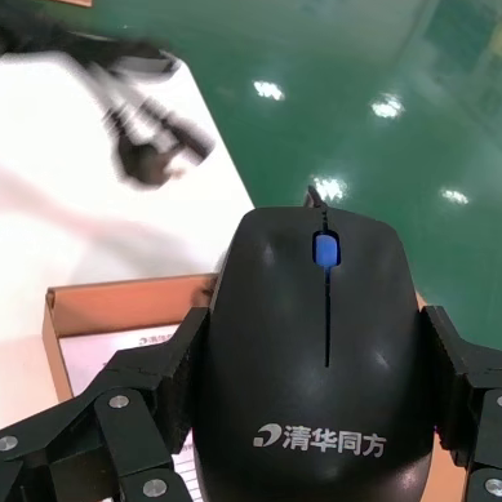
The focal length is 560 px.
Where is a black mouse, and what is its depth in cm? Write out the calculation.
Location: (315, 416)
Endpoints: (198, 394), (425, 382)
Span in pixels = sqrt((425 - 198)^2 + (394 - 382)^2) = 227 px
Real span: about 5.5 cm
Distance from the camera = focal length * real span / span in pixels = 560 * 5.5 / 227 = 13.6 cm
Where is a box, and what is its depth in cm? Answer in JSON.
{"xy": [120, 315], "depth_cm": 40.6}
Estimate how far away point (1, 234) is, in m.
0.454
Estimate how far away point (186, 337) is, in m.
0.141
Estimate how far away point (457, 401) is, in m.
0.127
